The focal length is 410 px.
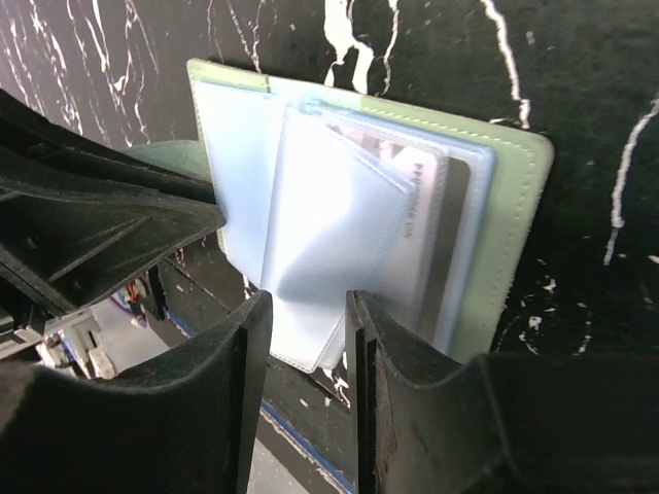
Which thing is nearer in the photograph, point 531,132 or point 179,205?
point 531,132

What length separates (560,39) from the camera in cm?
8.7

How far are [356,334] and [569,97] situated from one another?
76 mm

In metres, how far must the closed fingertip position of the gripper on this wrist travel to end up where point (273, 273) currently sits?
0.024

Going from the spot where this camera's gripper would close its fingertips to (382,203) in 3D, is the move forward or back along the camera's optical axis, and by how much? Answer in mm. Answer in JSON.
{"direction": "back", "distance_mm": 23}

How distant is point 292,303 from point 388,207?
6.2 cm

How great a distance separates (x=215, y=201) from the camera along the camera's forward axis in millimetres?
207

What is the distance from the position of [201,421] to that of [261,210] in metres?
0.126

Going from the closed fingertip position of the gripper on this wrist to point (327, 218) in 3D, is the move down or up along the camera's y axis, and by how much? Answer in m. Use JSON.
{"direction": "up", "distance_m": 0.028}

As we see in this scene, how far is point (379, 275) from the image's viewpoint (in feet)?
0.454

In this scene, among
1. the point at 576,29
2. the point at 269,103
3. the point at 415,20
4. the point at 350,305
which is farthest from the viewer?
the point at 269,103

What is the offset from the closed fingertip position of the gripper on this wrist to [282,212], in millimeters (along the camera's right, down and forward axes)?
(-10, -31, 4)

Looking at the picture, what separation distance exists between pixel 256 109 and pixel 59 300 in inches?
4.65

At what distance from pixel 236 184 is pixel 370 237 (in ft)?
0.261

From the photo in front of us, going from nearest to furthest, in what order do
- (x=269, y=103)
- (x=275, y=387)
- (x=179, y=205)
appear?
(x=269, y=103) < (x=179, y=205) < (x=275, y=387)

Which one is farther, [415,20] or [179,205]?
[179,205]

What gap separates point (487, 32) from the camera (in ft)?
0.318

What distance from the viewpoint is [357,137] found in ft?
0.407

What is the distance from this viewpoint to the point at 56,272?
16.8 centimetres

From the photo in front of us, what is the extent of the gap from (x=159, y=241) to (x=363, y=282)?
0.107 metres

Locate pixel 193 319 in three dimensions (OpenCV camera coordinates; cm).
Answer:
(-11.5, 5.8, 33.9)

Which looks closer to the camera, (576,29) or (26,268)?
(576,29)

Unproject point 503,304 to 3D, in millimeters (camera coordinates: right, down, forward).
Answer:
(50, 15, 117)

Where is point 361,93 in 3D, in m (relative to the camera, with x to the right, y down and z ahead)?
(0.010, -0.051, 0.129)

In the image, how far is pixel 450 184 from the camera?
0.361 ft

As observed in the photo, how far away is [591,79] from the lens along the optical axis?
86 millimetres

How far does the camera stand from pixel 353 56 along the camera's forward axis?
0.414 feet
